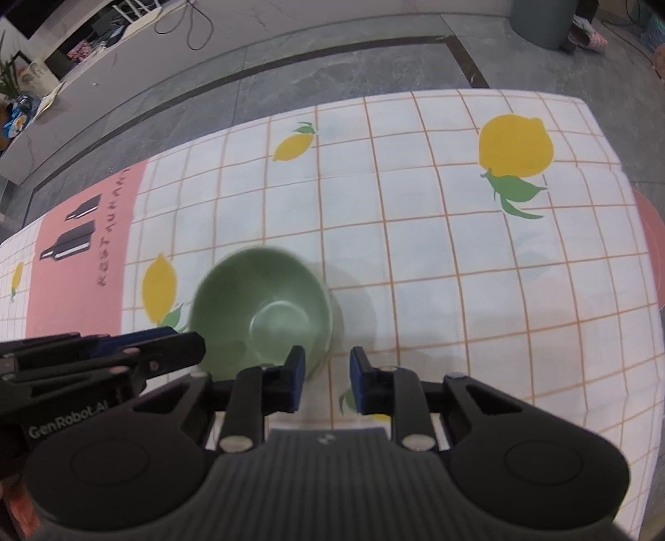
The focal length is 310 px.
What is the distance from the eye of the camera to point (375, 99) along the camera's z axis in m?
0.273

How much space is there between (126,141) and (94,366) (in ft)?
4.380

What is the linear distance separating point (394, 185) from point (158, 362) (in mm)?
212

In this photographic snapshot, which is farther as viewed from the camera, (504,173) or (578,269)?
(504,173)

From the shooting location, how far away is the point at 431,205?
23.3 centimetres

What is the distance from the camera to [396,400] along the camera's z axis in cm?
7.6

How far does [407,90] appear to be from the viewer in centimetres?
75.8

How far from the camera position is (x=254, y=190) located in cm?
27.1

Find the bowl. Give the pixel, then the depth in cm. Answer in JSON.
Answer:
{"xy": [262, 316], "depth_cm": 22.4}

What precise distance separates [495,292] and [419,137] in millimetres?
150

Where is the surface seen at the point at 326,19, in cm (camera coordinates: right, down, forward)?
(-1.1, -101.5, 90.1)

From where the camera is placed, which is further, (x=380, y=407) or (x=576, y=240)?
(x=576, y=240)

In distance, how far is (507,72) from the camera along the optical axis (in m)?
0.715

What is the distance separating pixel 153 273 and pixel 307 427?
207mm

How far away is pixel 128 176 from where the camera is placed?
32.6 centimetres

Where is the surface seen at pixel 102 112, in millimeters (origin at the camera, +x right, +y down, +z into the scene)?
(-1171, -861, 1113)

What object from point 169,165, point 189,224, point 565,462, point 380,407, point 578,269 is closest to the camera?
point 565,462

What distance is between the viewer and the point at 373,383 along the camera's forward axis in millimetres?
98
